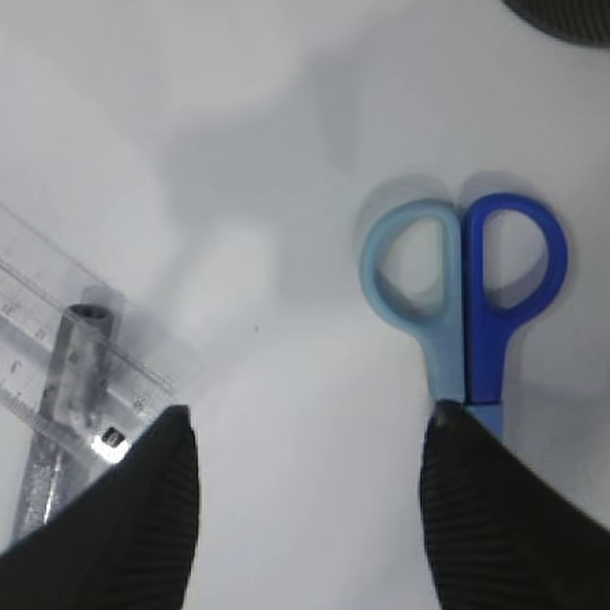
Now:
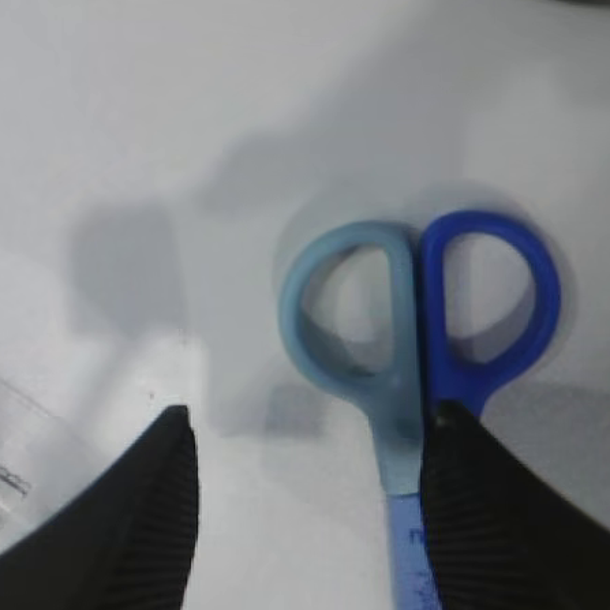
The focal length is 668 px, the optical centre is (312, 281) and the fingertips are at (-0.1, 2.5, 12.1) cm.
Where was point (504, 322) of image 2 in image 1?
[524, 278]
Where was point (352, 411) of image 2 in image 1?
[410, 343]
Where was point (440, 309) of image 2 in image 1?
[479, 268]
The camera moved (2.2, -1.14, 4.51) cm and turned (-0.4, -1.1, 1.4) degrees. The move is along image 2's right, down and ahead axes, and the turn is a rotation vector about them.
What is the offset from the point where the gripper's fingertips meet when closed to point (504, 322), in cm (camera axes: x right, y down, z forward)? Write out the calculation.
Same point in image 1: (524, 278)
Lens distortion: small
Corrected for the turn = (524, 278) rotated by (0.4, 1.1, -1.4) degrees = (538, 268)
Parallax in y = 268 - 322 = -54 px
Pixels from centre = 268 - 281 = -13 px
Depth = (focal length * move down - pixels from centre * move ahead) / parallax = (668 * (-1.14) - (-13) * 4.51) / (-54) = (-761.52 - (-58.63)) / (-54) = -702.89 / (-54) = 13.0 cm
Right of the camera = (x - centre x) * depth / focal length = (504 - 312) * 13.0 / 668 = 3.7 cm
Down from the camera = (y - centre y) * depth / focal length = (322 - 281) * 13.0 / 668 = 0.8 cm
Offset = (right, down, depth) - fingertips = (3.7, 0.8, 13.0) - (-0.1, 2.5, 12.1) = (3.8, -1.7, 0.9) cm
Between the fingers? maybe
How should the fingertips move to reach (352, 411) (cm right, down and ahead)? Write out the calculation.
Same point in image 1: (410, 343)
Lens distortion: small
Corrected for the turn = (410, 343) rotated by (0.4, 1.1, -1.4) degrees = (425, 336)
Parallax in y = 336 - 411 = -75 px
Pixels from centre = 336 - 281 = 55 px
Depth = (focal length * move down - pixels from centre * move ahead) / parallax = (668 * (-1.14) - 55 * 4.51) / (-75) = (-761.52 - 248.05) / (-75) = -1009.57 / (-75) = 13.5 cm
Right of the camera = (x - centre x) * depth / focal length = (352 - 312) * 13.5 / 668 = 0.8 cm
Down from the camera = (y - centre y) * depth / focal length = (411 - 281) * 13.5 / 668 = 2.6 cm
Offset = (right, down, depth) - fingertips = (0.8, 2.6, 13.5) - (-0.1, 2.5, 12.1) = (0.9, 0.1, 1.4) cm
Between the fingers? maybe
